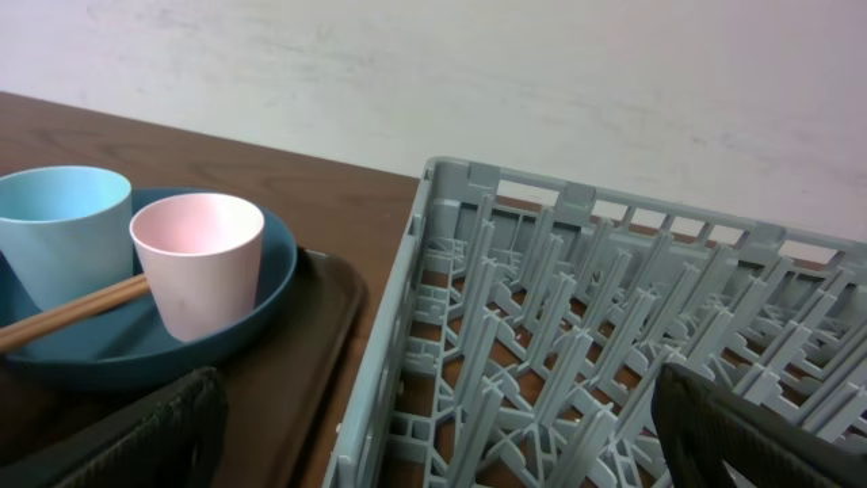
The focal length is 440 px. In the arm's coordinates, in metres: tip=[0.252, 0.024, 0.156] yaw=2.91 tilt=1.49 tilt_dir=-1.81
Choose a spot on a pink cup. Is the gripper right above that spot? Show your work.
Pink cup: at (197, 229)
Where the gripper would land: below the picture
Error right in the picture ≈ -0.152 m
Error up in the picture ≈ 0.201 m
Picture right, in the arm's axes = (cos(yaw), sin(yaw)) = (cos(2.91), sin(2.91)) = (-0.973, 0.230)
Picture up, in the arm's axes = (-sin(yaw), cos(yaw)) = (-0.230, -0.973)
Move = error right × picture right + error up × picture up = -0.152 × (-0.973, 0.230) + 0.201 × (-0.230, -0.973) = (0.102, -0.231) m
New position = tip + move = (0.252, 0.024) + (0.102, -0.231) = (0.354, -0.207) m
Distance to move = √(0.102² + (-0.231)²) = 0.253 m
Lined up (within 0.02 m)? 0.253 ≥ 0.02, so no
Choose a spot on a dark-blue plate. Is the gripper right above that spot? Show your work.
Dark-blue plate: at (125, 344)
Where the gripper would land: below the picture
Error right in the picture ≈ -0.180 m
Error up in the picture ≈ 0.148 m
Picture right, in the arm's axes = (cos(yaw), sin(yaw)) = (cos(2.91), sin(2.91)) = (-0.973, 0.230)
Picture up, in the arm's axes = (-sin(yaw), cos(yaw)) = (-0.230, -0.973)
Move = error right × picture right + error up × picture up = -0.180 × (-0.973, 0.230) + 0.148 × (-0.230, -0.973) = (0.141, -0.185) m
New position = tip + move = (0.252, 0.024) + (0.141, -0.185) = (0.393, -0.161) m
Distance to move = √(0.141² + (-0.185)²) = 0.233 m
Lined up (within 0.02 m)? 0.233 ≥ 0.02, so no
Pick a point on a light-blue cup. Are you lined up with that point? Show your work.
Light-blue cup: at (64, 202)
Where the gripper would land: below the picture
Error right in the picture ≈ -0.241 m
Error up in the picture ≈ 0.203 m
Picture right, in the arm's axes = (cos(yaw), sin(yaw)) = (cos(2.91), sin(2.91)) = (-0.973, 0.230)
Picture up, in the arm's axes = (-sin(yaw), cos(yaw)) = (-0.230, -0.973)
Move = error right × picture right + error up × picture up = -0.241 × (-0.973, 0.230) + 0.203 × (-0.230, -0.973) = (0.188, -0.253) m
New position = tip + move = (0.252, 0.024) + (0.188, -0.253) = (0.440, -0.229) m
Distance to move = √(0.188² + (-0.253)²) = 0.315 m
Lined up (within 0.02 m)? 0.315 ≥ 0.02, so no
